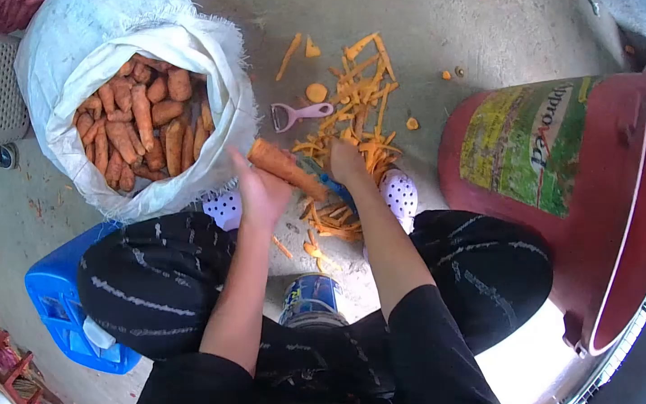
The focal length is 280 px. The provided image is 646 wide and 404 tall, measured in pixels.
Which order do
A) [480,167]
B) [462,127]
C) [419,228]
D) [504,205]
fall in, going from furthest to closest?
[462,127], [419,228], [480,167], [504,205]

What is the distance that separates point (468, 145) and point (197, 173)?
53.1 cm

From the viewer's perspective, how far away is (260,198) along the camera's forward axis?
38.2cm

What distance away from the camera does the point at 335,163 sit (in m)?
0.479

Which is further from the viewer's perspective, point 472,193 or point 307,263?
point 307,263

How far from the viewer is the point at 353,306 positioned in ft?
2.260

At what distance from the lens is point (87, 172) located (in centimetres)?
43.4

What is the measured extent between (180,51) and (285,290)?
61.6 cm

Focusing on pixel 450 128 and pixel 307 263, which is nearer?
pixel 450 128

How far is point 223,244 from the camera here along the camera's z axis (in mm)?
467

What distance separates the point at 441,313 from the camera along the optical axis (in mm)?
267

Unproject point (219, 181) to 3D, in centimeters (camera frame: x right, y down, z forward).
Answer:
(-21.8, -4.4, 55.7)

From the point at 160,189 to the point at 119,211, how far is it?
0.121 meters

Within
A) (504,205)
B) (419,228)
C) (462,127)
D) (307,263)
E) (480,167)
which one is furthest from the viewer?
(307,263)

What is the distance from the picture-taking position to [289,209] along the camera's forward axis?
0.666 m

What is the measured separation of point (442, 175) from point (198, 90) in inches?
24.52

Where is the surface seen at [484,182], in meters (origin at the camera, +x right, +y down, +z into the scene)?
(0.292, -0.035, 0.439)

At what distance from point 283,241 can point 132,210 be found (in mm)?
371

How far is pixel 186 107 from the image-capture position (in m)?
0.557

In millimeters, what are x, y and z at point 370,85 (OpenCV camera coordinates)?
(114, -265, 593)

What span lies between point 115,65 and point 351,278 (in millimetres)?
730

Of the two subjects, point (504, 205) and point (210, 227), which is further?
point (210, 227)

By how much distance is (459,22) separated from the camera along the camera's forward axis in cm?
55.3
